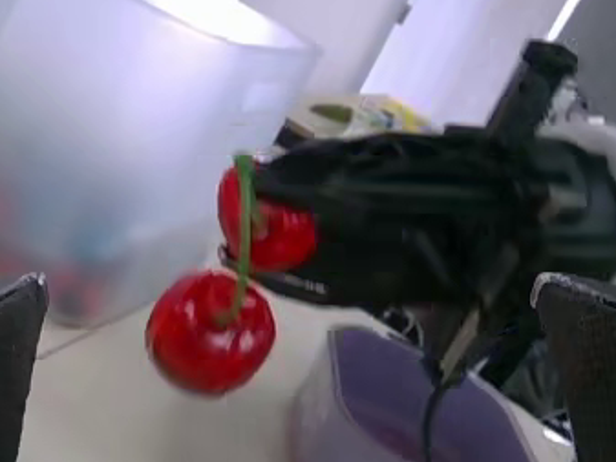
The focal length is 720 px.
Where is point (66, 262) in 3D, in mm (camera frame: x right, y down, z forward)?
(-159, 21, 459)

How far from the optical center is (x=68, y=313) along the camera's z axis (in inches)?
18.72

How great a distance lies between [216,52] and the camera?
42.6 cm

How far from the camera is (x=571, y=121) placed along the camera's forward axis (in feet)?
0.694

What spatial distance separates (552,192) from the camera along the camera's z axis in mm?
191

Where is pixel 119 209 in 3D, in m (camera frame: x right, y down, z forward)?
(-0.121, -0.014, 0.452)

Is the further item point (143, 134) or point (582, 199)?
point (143, 134)

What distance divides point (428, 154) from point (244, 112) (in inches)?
13.18

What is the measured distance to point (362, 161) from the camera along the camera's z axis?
0.176 meters

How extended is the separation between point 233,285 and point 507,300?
0.288 feet

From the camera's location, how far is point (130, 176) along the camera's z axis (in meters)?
0.443

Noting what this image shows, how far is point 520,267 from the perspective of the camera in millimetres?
196

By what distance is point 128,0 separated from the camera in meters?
0.404

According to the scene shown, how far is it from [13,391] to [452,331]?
158mm

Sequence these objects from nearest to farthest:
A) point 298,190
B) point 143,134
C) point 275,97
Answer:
point 298,190
point 143,134
point 275,97

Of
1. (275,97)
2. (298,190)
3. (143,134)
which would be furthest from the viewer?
(275,97)

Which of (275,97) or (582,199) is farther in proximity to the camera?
(275,97)

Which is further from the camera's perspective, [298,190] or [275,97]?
[275,97]

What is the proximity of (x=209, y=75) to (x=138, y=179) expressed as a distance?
0.079 m

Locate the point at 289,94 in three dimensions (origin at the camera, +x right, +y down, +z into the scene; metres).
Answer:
(-0.016, -0.110, 0.583)

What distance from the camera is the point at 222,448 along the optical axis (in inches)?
17.83

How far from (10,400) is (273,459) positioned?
0.409 metres

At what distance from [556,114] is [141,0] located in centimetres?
27.4
